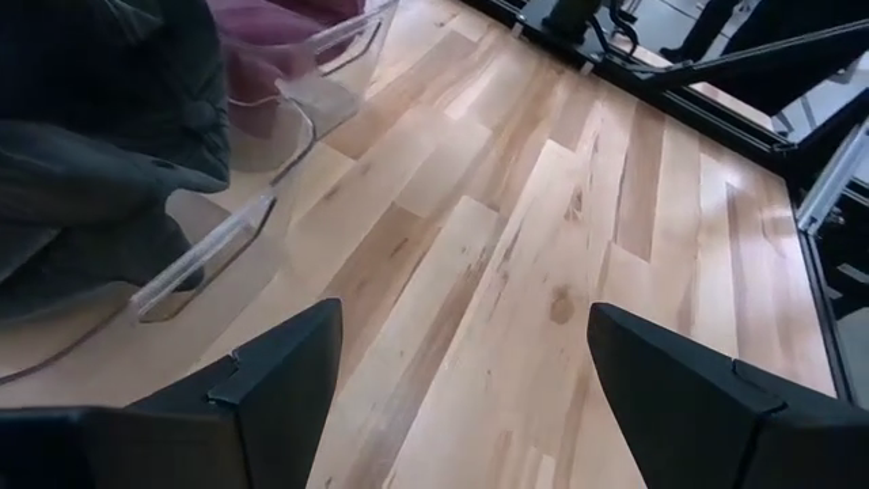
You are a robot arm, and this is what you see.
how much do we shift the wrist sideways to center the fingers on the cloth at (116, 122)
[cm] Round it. Left by 17 centimeters
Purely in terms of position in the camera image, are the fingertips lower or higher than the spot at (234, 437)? Higher
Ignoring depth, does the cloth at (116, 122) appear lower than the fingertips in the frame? No
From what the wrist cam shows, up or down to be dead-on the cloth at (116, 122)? Up
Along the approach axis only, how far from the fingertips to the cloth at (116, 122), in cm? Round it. 13 centimeters
